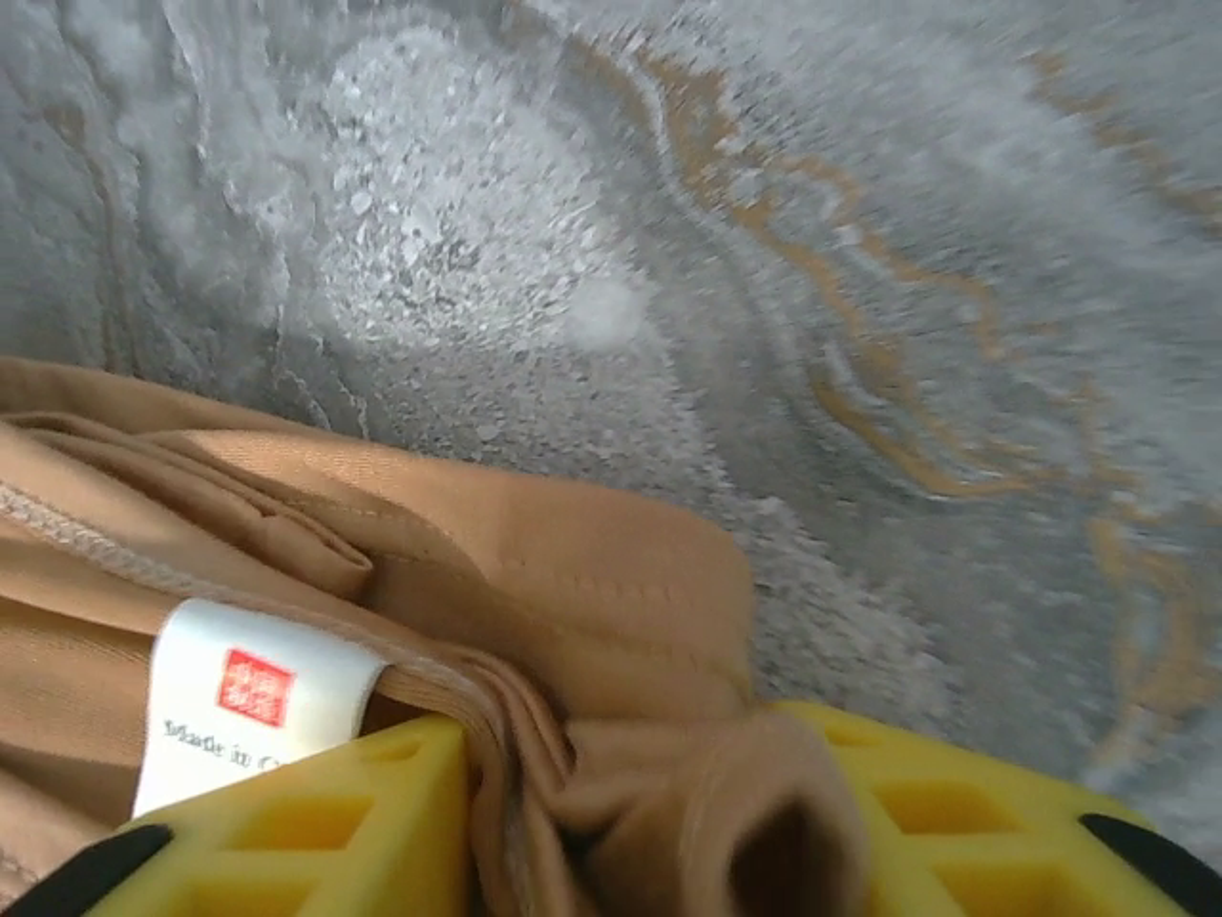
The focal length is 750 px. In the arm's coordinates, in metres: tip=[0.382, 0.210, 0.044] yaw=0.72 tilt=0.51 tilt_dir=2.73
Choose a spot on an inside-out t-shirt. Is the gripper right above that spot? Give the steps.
Inside-out t-shirt: pixel (573, 593)
Going straight down, the gripper lands at: (621, 741)
Error right in the image ~ -0.007 m
Error up in the image ~ 0.018 m
Image right, in the arm's axes = (cos(yaw), sin(yaw)) = (cos(0.72), sin(0.72)) = (0.752, 0.659)
Image up, in the arm's axes = (-sin(yaw), cos(yaw)) = (-0.659, 0.752)
Move = error right * image right + error up * image up = -0.007 * (0.752, 0.659) + 0.018 * (-0.659, 0.752) = (-0.017, 0.009) m
Goal = tip + move = (0.382, 0.210) + (-0.017, 0.009) = (0.365, 0.219) m
Distance to move = sqrt((-0.017)**2 + 0.009**2) = 0.019 m
Lined up (within 0.02 m)? 0.019 < 0.02, so yes
